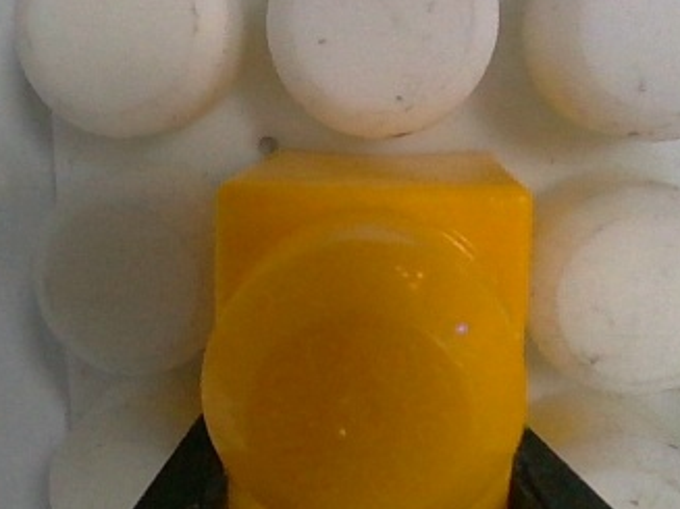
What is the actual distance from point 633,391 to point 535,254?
0.022 m

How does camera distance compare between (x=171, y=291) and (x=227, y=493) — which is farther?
(x=171, y=291)

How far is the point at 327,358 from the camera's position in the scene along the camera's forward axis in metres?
0.071

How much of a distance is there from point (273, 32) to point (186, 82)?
0.043ft

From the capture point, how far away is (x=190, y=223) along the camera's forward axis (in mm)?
107

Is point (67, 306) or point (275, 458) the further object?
point (67, 306)

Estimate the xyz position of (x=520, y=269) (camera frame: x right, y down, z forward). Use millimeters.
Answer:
(18, 2, 86)

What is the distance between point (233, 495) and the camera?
82mm

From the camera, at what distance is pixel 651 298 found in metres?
0.104

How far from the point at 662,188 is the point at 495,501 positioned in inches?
1.79

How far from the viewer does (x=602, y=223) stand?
10.2 centimetres

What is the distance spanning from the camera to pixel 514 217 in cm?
8.5

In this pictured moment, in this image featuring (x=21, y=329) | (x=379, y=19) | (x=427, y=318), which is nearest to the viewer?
(x=427, y=318)

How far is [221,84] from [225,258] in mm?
33

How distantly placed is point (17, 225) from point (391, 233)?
0.078m

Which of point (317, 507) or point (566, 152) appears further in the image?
point (566, 152)

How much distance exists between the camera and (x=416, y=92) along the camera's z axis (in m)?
0.098

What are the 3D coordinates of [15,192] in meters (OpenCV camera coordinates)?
(-0.052, -0.010, 0.130)

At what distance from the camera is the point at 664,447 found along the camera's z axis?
111 millimetres

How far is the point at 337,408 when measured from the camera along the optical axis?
2.79 inches

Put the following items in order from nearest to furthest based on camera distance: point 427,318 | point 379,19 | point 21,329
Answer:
point 427,318, point 379,19, point 21,329

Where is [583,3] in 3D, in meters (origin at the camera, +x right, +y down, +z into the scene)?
(0.027, -0.028, 0.097)

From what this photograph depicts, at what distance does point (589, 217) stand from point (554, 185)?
1.3 cm
